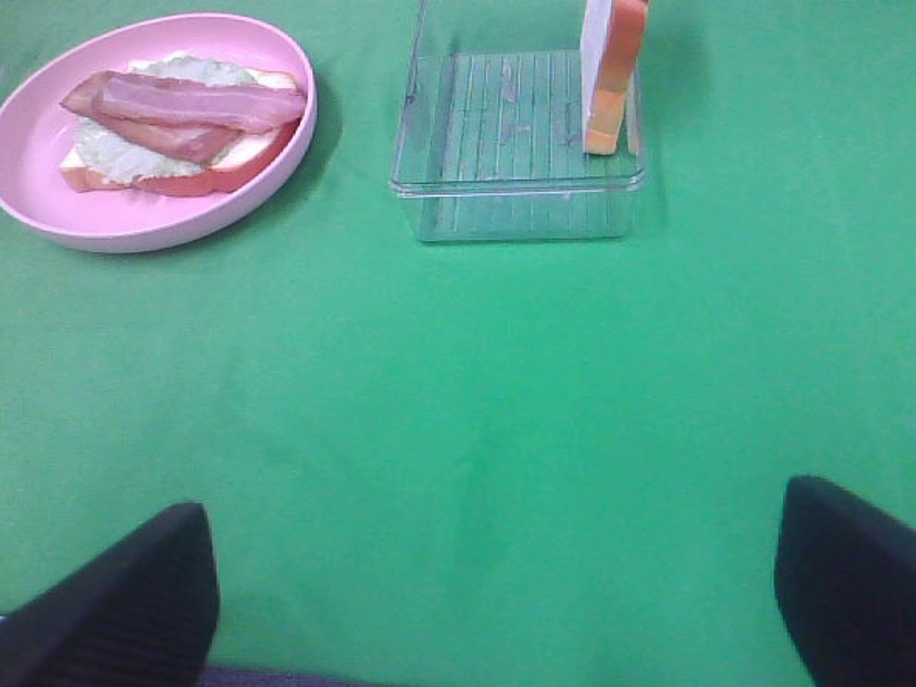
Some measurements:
What's the straight-line gap from fingertip to the bread located at (x=613, y=30)? In millimetres, please.
335mm
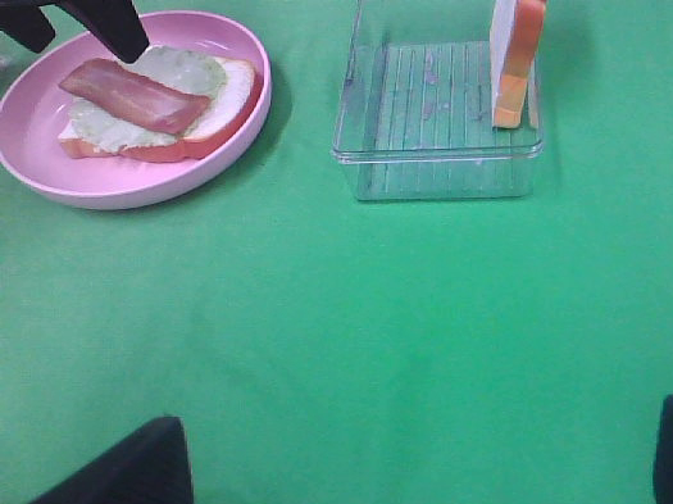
What's the straight-line gap from fingertip to the bacon located at (x=132, y=96)? In millimetres, please.
428mm
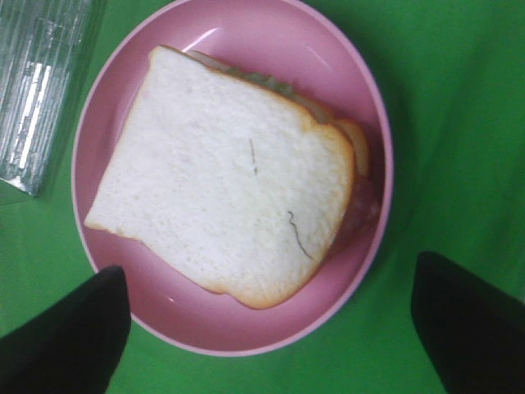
What's the straight-line gap from fingertip to the plate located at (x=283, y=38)? In millimetres, please.
167mm
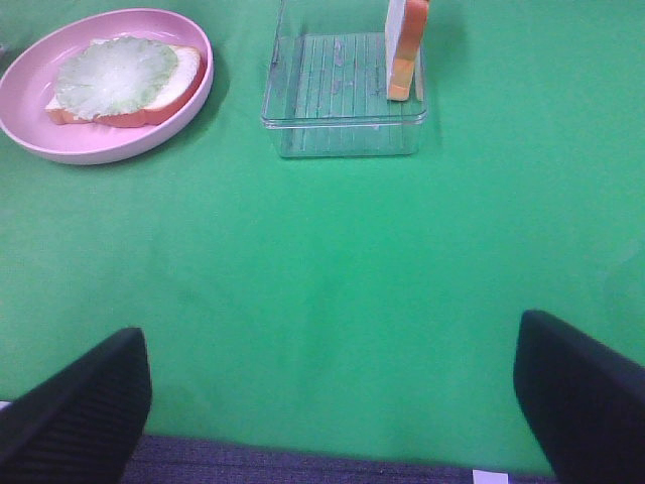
What's the straight-line gap from fingertip to the bread located at (x=406, y=20)? In millimetres, please.
336mm
